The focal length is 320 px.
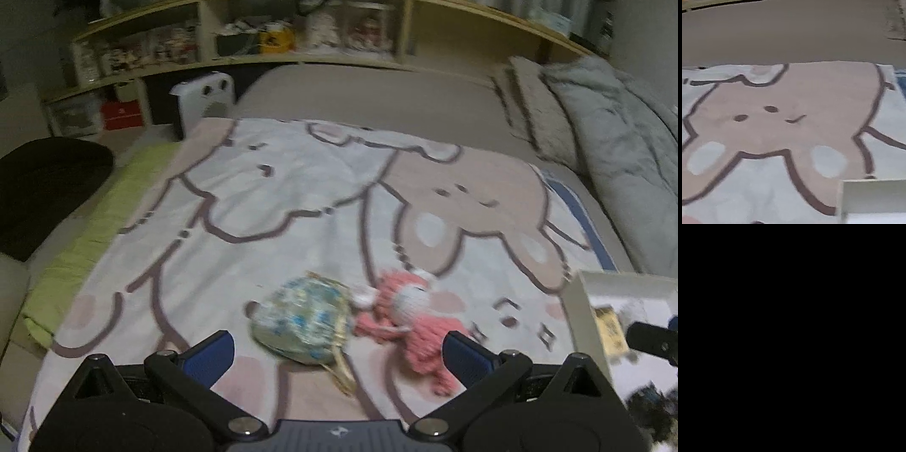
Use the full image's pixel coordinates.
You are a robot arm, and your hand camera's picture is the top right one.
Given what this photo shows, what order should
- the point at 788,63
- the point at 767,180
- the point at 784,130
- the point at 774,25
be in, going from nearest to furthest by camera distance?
the point at 767,180
the point at 784,130
the point at 788,63
the point at 774,25

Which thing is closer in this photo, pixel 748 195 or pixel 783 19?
pixel 748 195

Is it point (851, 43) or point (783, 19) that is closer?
point (851, 43)

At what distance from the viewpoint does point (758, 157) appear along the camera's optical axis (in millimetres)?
428

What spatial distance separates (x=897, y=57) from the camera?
0.70 metres

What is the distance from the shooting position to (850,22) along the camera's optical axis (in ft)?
2.84

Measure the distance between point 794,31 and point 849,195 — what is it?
587 millimetres

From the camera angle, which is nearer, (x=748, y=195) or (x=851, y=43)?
(x=748, y=195)

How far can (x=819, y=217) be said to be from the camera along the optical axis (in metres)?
0.34

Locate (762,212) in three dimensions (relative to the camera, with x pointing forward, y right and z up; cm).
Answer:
(35.4, -3.6, -11.4)

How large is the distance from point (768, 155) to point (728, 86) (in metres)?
0.21

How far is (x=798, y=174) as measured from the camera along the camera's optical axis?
15.55 inches

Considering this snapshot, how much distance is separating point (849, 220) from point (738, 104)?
0.29m

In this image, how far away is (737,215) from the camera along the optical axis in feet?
1.15

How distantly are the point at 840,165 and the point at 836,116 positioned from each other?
105 mm

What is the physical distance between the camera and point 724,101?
1.803 ft

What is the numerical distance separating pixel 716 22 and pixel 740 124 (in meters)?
0.57

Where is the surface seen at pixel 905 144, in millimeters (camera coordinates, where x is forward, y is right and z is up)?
(411, 150, -39)

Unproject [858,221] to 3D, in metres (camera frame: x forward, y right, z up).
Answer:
(0.320, 0.069, -0.113)

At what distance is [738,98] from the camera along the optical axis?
555 millimetres

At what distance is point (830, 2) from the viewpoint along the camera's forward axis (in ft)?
3.21

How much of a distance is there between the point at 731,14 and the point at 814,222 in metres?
0.81

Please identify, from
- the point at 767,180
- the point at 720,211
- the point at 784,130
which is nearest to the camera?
the point at 720,211
